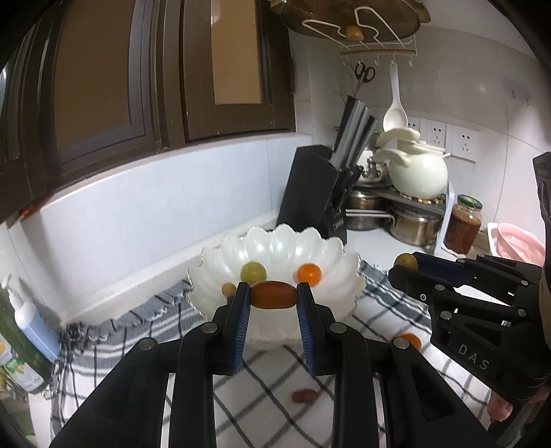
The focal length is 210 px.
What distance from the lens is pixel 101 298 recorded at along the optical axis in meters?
0.292

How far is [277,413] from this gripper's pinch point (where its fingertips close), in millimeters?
185

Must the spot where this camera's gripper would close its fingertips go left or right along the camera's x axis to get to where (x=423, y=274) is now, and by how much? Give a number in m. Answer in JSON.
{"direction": "right", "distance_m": 0.102}

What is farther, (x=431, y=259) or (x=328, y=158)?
(x=328, y=158)

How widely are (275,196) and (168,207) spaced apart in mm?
284

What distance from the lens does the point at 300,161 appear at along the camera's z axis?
1.319 feet

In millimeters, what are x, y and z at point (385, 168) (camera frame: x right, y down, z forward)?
(297, -174, 487)

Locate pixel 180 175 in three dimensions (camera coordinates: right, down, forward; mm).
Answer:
(-172, -110, 356)

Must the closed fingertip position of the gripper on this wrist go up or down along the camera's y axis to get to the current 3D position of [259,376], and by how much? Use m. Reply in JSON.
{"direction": "down", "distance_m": 0.151}

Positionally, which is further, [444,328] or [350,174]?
[350,174]

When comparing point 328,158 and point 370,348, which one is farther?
point 328,158

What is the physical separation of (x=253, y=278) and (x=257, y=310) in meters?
0.056

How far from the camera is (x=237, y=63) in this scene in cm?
41.5

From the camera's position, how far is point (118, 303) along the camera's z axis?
313 mm

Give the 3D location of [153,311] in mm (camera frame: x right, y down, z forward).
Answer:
(-221, 142, 329)

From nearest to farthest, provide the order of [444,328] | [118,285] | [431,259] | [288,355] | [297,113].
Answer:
1. [444,328]
2. [431,259]
3. [288,355]
4. [118,285]
5. [297,113]

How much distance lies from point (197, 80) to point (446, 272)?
52.8 cm

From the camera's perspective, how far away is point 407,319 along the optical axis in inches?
11.07

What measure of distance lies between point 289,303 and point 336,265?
0.920ft

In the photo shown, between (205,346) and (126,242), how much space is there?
1.144 ft

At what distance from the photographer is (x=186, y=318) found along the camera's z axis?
0.321 metres

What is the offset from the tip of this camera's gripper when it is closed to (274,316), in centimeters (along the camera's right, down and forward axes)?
(0.2, 9.5, 19.0)

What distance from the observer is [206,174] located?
394 millimetres

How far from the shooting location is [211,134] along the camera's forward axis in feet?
1.422

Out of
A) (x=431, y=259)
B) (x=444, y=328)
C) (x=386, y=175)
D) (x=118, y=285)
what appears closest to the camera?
(x=444, y=328)

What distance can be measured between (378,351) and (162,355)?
0.084 metres

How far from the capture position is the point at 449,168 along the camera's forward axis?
43.6 centimetres
